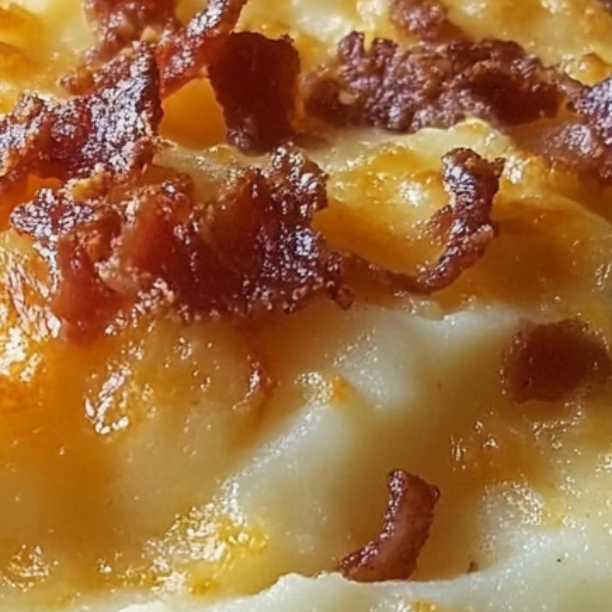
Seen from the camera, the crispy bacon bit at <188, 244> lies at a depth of 205 millimeters.
